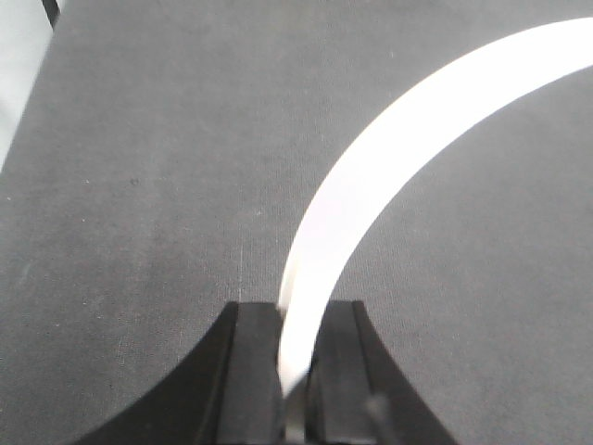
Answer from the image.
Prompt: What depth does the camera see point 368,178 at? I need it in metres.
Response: approx. 0.089 m

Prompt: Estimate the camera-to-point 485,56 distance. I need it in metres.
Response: approx. 0.089 m

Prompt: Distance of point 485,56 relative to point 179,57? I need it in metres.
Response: approx. 0.538 m

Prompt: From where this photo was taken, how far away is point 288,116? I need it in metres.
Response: approx. 0.537 m

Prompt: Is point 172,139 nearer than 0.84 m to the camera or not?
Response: yes

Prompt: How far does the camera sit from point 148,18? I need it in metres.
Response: approx. 0.610 m

